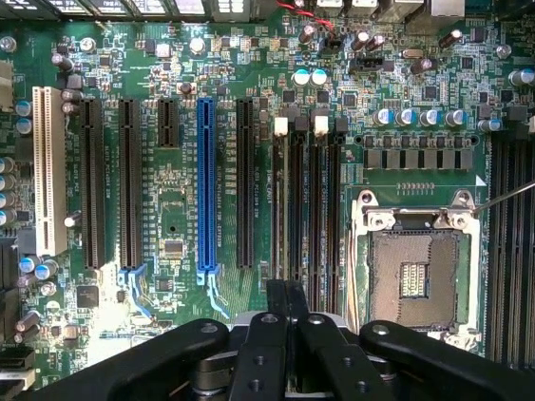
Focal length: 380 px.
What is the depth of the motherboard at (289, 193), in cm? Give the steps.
Physical size ~ 26.6 cm
Endpoints: (7, 204), (488, 186)
Size in pixels = sqrt((488 - 7)**2 + (204 - 186)**2) = 481 px
Distance = focal length * physical size / size in pixels = 380 * 26.6 / 481 = 21.0 cm
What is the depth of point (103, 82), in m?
0.201
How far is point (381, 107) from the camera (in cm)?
20.7
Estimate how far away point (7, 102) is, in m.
0.194
